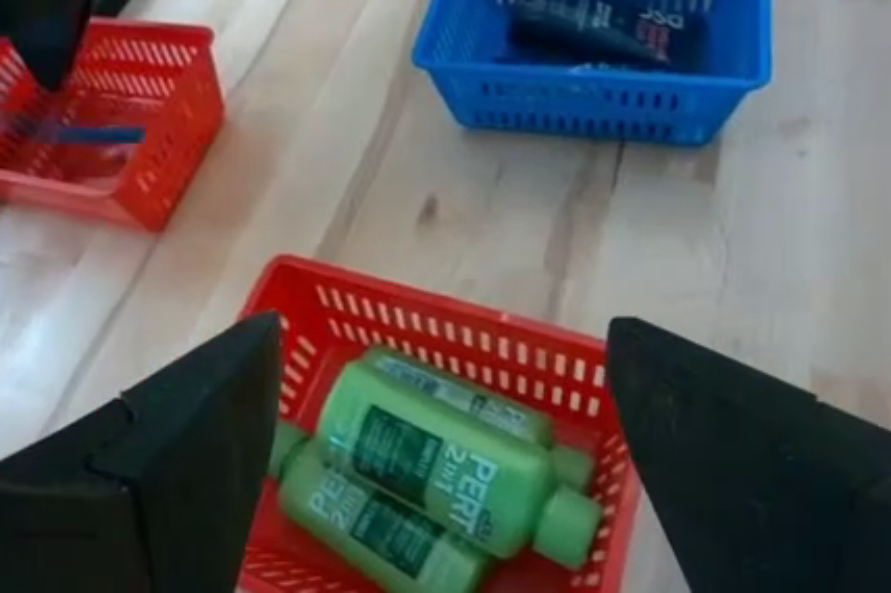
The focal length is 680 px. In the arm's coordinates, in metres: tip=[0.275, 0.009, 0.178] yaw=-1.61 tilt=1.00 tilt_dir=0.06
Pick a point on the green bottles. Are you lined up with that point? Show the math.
Green bottles: at (429, 465)
Spot straight below the gripper: (479, 526)
Gap right in the picture ≈ -0.014 m
Gap up in the picture ≈ 0.017 m
Picture right, in the arm's axes = (cos(yaw), sin(yaw)) = (cos(-1.61), sin(-1.61)) = (-0.039, -0.999)
Picture up, in the arm's axes = (-sin(yaw), cos(yaw)) = (0.999, -0.039)
Move = gap right · picture right + gap up · picture up = -0.014 · (-0.039, -0.999) + 0.017 · (0.999, -0.039) = (0.018, 0.013) m
Goal = tip + move = (0.275, 0.009) + (0.018, 0.013) = (0.293, 0.022) m
Distance to move = √(0.018² + 0.013²) = 0.022 m
Lined up (within 0.02 m)? 0.022 ≥ 0.02, so no
